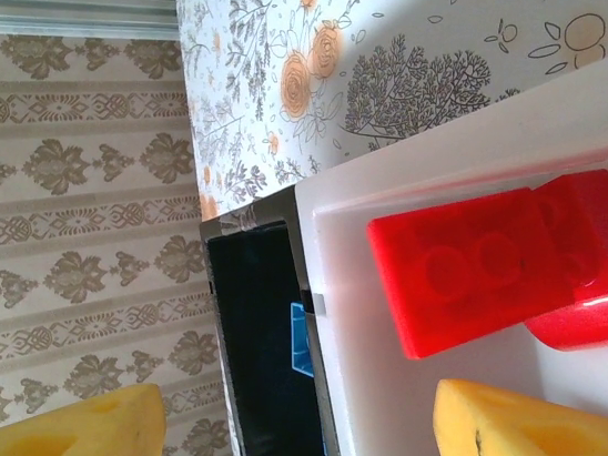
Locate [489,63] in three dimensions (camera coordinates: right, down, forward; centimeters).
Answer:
(6.5, -5.8, 15.4)

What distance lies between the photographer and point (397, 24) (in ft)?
0.625

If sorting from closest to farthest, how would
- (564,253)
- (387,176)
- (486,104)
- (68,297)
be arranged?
(387,176), (564,253), (486,104), (68,297)

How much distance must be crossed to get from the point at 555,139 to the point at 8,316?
2.031ft

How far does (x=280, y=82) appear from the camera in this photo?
0.297 metres

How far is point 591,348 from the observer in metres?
0.133

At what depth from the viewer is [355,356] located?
11.9 cm

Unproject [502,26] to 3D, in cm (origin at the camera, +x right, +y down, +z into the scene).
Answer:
(6.7, -6.8, 14.7)

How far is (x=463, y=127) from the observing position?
7.0cm

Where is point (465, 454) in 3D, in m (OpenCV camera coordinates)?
(0.030, 0.041, 0.079)

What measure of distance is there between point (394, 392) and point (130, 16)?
0.567 meters

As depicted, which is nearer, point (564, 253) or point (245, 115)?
point (564, 253)

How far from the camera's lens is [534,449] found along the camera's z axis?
0.204 feet

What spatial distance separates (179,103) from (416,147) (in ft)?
1.882

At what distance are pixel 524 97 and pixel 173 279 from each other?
1.961ft

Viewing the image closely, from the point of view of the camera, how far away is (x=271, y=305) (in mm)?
237

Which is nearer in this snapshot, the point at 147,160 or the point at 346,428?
the point at 346,428

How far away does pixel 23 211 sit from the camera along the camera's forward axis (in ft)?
1.697

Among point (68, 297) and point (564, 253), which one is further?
point (68, 297)

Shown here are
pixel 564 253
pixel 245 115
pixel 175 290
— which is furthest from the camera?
pixel 175 290

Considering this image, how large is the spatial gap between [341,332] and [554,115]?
7.8 centimetres

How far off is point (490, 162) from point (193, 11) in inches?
18.07

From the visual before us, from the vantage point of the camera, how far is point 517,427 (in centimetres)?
6.9
